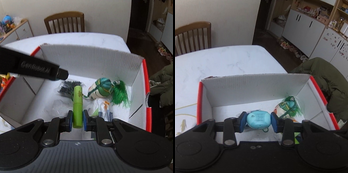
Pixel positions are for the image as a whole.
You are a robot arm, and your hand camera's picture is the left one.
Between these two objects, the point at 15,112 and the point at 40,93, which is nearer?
the point at 15,112

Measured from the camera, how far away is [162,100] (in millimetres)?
485

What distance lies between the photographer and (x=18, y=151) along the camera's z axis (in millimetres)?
36

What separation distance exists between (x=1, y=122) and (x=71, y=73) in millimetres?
287

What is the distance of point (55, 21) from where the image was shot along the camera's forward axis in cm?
92.9

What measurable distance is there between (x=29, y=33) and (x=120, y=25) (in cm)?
117.1

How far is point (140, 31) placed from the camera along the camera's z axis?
7.272 feet

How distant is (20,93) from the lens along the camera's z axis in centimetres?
20.8

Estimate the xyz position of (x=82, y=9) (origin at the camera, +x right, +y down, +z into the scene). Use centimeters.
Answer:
(-2.4, -87.4, 87.3)

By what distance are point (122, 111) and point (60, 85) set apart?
0.621 ft

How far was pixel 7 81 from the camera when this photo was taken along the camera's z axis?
29.3 cm

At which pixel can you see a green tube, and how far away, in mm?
(78, 106), 145 mm

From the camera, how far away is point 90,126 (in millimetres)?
92

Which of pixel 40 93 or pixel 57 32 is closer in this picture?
pixel 40 93

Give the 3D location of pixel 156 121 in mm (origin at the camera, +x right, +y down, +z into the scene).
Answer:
(449, 211, 487)

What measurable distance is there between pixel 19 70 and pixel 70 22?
1.146 metres

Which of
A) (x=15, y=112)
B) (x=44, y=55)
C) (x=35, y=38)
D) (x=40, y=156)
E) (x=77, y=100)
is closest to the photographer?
(x=40, y=156)

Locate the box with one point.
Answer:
(91, 62)

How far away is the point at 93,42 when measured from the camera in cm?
43.1
